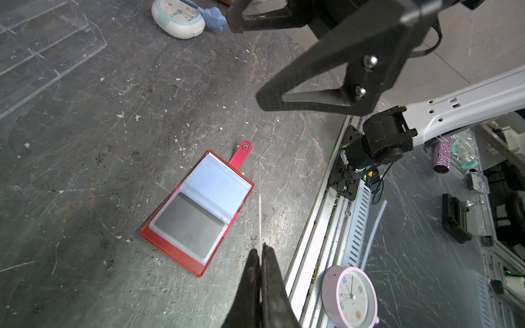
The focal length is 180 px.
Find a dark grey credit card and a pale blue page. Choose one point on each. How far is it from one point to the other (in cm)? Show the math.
Dark grey credit card: pixel (189, 224), depth ≈ 27.2 cm
Pale blue page: pixel (217, 182), depth ≈ 31.3 cm
Difference in the image plane ≈ 6.2 cm
Depth difference = 31.3 - 27.2 = 4.1 cm
Distance = sqrt(difference in the image plane^2 + depth difference^2) = sqrt(6.2^2 + 4.1^2) = 7.4 cm
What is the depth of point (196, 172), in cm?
30.8
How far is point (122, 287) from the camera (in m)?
0.229
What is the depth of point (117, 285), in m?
0.228
